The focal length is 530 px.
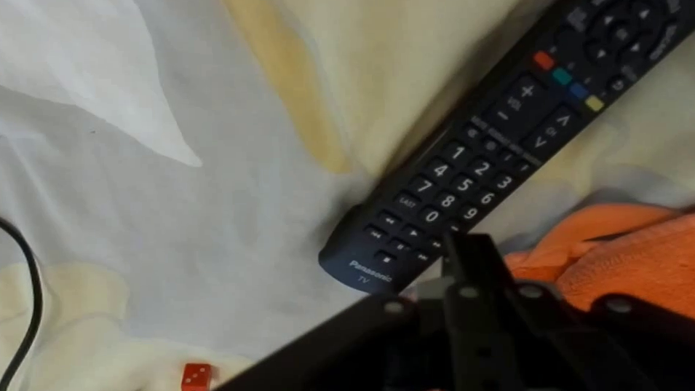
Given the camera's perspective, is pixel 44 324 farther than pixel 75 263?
Yes

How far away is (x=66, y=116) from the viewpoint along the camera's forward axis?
25.8 centimetres

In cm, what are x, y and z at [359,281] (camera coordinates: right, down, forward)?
(0.6, 4.3, 26.6)

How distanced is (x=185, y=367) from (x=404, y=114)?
0.689 ft

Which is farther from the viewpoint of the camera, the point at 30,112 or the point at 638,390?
the point at 30,112

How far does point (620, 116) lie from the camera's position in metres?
0.223

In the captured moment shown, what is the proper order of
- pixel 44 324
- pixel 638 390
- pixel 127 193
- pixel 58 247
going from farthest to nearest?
pixel 44 324 > pixel 58 247 > pixel 127 193 > pixel 638 390

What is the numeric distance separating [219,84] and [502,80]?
0.400 ft

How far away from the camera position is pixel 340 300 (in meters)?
0.289

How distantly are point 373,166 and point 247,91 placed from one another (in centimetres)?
6.5

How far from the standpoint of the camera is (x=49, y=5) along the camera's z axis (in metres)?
0.231

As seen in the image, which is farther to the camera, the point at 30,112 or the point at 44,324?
the point at 44,324

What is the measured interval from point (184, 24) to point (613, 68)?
0.568 feet

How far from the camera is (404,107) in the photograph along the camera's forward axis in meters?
0.230

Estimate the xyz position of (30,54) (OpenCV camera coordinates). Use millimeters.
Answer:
(-140, -62, 243)

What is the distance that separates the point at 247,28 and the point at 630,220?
0.184 m

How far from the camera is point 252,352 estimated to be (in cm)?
31.5

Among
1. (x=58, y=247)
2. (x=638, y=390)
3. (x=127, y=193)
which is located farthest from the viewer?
(x=58, y=247)

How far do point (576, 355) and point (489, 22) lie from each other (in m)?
0.150

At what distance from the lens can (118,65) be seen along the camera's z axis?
0.242m

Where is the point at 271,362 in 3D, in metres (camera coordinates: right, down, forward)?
(-0.014, 0.032, 0.101)

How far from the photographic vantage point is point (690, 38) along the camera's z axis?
204mm

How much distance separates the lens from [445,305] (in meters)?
0.121
